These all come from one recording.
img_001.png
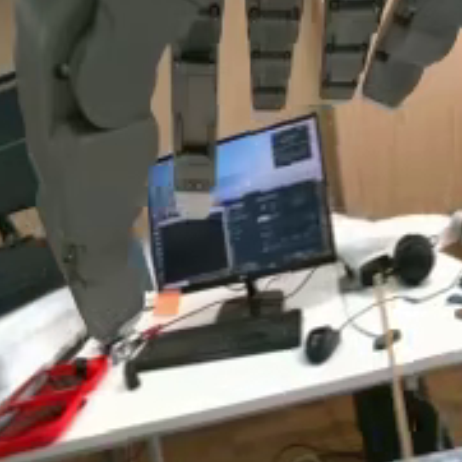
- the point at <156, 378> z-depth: 82.8cm
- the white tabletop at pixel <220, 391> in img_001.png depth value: 70.9cm
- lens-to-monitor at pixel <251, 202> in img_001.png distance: 101.1cm
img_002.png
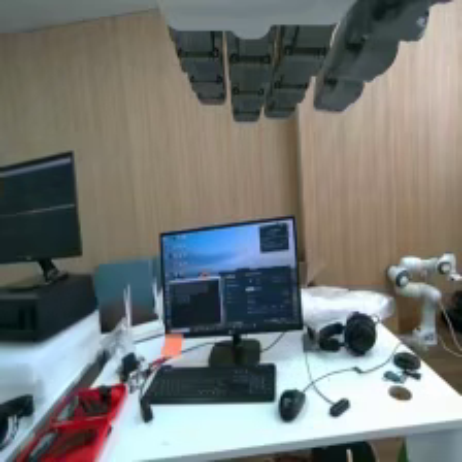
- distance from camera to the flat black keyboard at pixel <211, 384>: 94.7cm
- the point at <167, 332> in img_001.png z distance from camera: 102.6cm
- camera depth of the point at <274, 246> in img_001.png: 99.6cm
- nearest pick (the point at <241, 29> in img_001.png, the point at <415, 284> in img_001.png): the point at <415, 284> in img_001.png
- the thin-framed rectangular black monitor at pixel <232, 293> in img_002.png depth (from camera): 108.6cm
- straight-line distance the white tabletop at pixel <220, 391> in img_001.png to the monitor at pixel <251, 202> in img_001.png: 43.7cm
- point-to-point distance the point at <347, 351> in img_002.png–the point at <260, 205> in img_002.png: 162.3cm
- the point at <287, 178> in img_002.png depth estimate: 255.4cm
